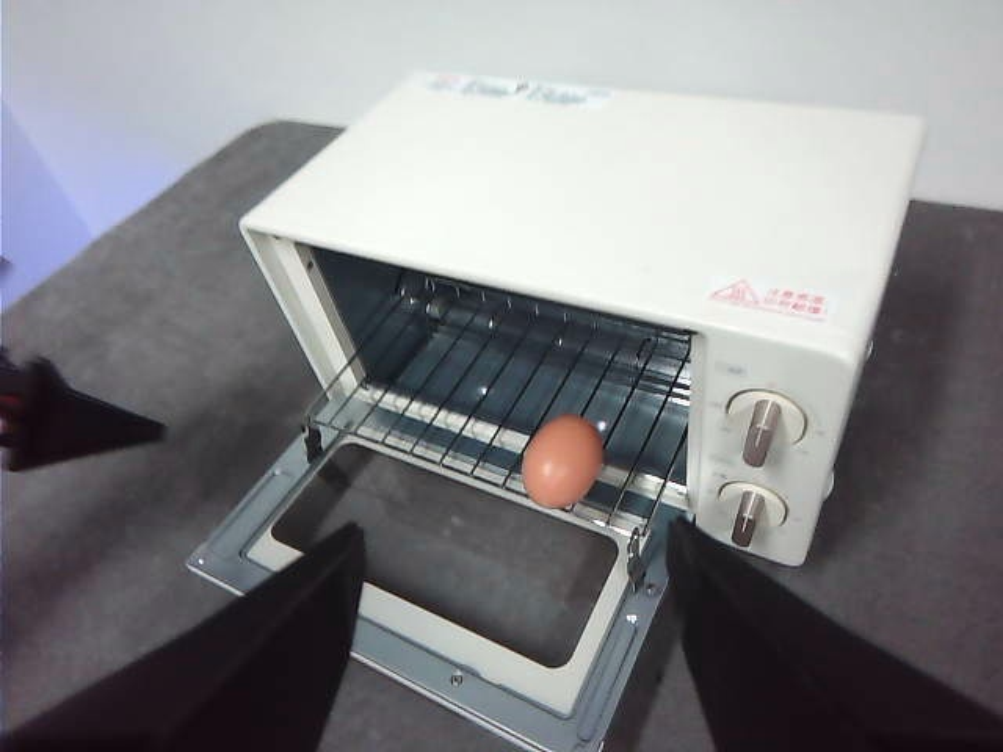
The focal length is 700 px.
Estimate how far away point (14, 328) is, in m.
0.74
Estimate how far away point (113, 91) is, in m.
1.05
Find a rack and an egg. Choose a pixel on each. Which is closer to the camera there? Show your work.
Rack: at (455, 372), depth ≈ 59.0 cm
Egg: at (561, 461), depth ≈ 41.0 cm
Comparison: 41.0 < 59.0
Closer to the camera: egg
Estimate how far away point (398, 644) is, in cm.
44.7
